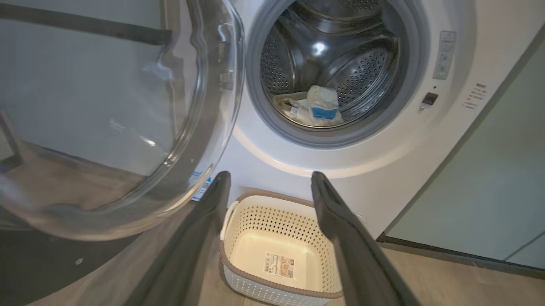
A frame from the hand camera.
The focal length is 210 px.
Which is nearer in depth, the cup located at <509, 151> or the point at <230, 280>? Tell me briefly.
The camera can't see the cup from here.

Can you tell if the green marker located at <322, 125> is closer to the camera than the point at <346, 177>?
I can't see the green marker here.

